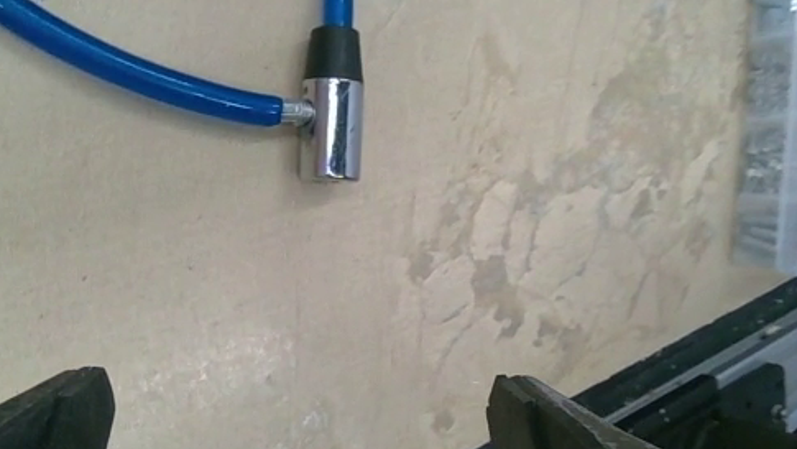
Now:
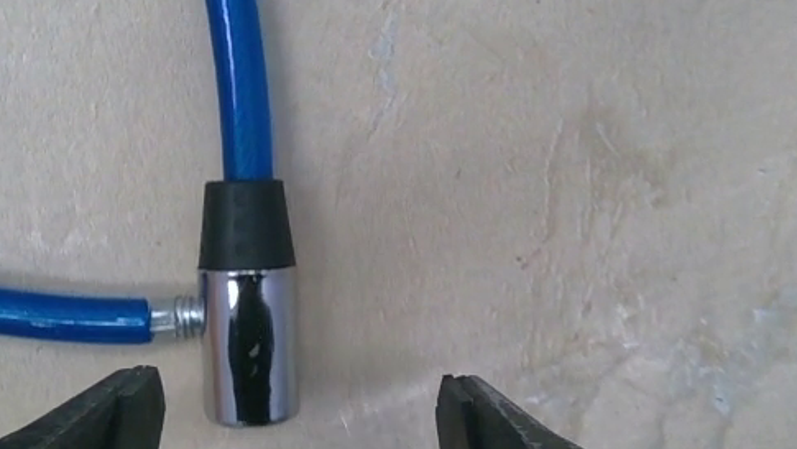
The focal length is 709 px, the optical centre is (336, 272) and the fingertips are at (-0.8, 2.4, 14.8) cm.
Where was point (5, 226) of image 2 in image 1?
[171, 35]
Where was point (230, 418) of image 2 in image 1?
[325, 170]
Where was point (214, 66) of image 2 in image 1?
out of view
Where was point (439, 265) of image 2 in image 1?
[414, 111]
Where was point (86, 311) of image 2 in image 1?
[237, 97]
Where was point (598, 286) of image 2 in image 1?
[486, 137]
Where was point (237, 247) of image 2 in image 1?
[341, 64]
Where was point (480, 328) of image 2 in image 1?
[431, 153]
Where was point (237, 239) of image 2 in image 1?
[343, 59]
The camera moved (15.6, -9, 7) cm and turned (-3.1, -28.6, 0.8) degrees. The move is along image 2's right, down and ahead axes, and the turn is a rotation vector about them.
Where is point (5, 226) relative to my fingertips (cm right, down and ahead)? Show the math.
In image 1: (171, 35)
Lens distortion: small
With the camera's turn undone = (171, 35) rotated by (3.1, 28.6, -0.8) degrees = (529, -12)
Parallax in x = 529 − 5 = 524 px
Pixels from centre = 529 − 336 = 193 px
Depth = (focal length × move right − pixels from centre × move ahead) / parallax = (709 × 15.6 − 193 × 7) / 524 = (11060.4 − 1351) / 524 = 9709.4 / 524 = 18.5 cm
Right of the camera = (x − centre x) × depth / focal length = (5 − 336) × 18.5 / 709 = -8.6 cm
Down from the camera = (y − centre y) × depth / focal length = (226 − 272) × 18.5 / 709 = -1.2 cm
Offset = (right, down, depth) − fingertips = (-8.6, -1.2, 18.5) − (-0.8, 2.4, 14.8) = (-7.8, -3.6, 3.7) cm
Between the fingers? no
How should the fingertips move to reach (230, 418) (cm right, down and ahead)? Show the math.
In image 1: (325, 170)
Lens distortion: small
With the camera's turn undone = (325, 170) rotated by (3.1, 28.6, -0.8) degrees = (708, 111)
Parallax in x = 708 − 230 = 478 px
Pixels from centre = 708 − 336 = 372 px
Depth = (focal length × move right − pixels from centre × move ahead) / parallax = (709 × 15.6 − 372 × 7) / 478 = (11060.4 − 2604) / 478 = 8456.4 / 478 = 17.7 cm
Right of the camera = (x − centre x) × depth / focal length = (230 − 336) × 17.7 / 709 = -2.6 cm
Down from the camera = (y − centre y) × depth / focal length = (418 − 272) × 17.7 / 709 = 3.6 cm
Offset = (right, down, depth) − fingertips = (-2.6, 3.6, 17.7) − (-0.8, 2.4, 14.8) = (-1.8, 1.2, 2.9) cm
Between the fingers? no
